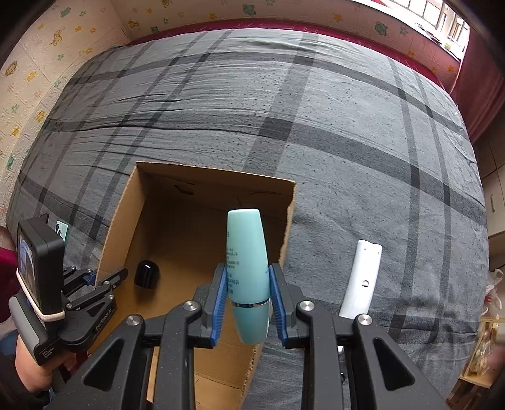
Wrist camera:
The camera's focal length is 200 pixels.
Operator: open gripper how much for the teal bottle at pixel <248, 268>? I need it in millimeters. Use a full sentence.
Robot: The width of the teal bottle at pixel <248, 268> is 24 mm.
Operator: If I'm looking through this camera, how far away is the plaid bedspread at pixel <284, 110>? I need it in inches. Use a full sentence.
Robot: The plaid bedspread at pixel <284, 110> is at a depth of 13.8 in.
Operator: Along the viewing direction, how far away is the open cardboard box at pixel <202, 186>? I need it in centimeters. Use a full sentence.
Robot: The z-distance from the camera to the open cardboard box at pixel <202, 186> is 24.5 cm.
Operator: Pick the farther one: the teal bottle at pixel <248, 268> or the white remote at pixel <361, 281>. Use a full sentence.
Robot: Of the teal bottle at pixel <248, 268> and the white remote at pixel <361, 281>, the one sitting further away is the white remote.
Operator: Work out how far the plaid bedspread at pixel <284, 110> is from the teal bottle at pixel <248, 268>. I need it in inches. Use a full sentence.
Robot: The Euclidean distance from the plaid bedspread at pixel <284, 110> to the teal bottle at pixel <248, 268> measures 14.0 in.
